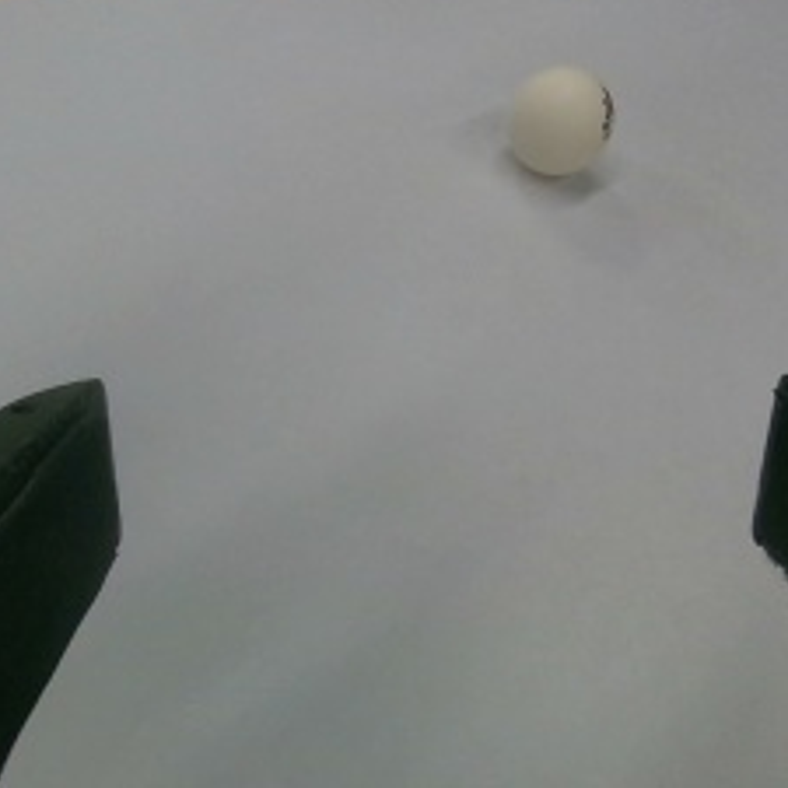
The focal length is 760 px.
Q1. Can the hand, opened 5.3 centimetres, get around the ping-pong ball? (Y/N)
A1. Y.

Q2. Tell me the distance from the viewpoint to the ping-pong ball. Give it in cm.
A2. 27.1 centimetres.

